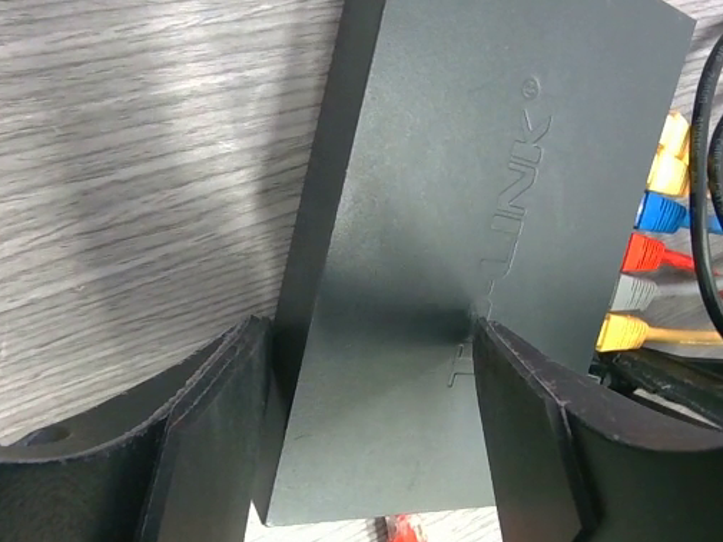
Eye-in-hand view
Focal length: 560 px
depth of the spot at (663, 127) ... 159 millimeters
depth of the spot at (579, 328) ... 168 millimeters
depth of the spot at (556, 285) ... 159 millimeters
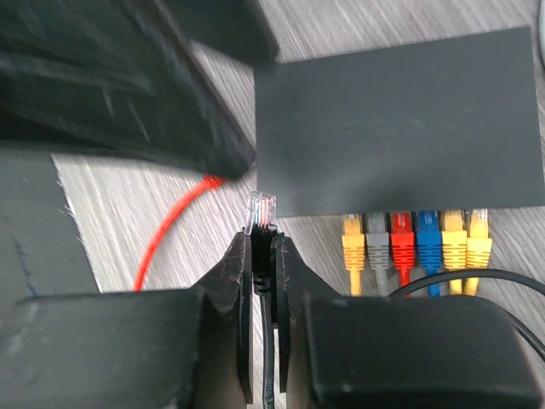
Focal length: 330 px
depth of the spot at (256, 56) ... 145 millimeters
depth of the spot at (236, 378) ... 70 millimeters
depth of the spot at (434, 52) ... 188 millimeters
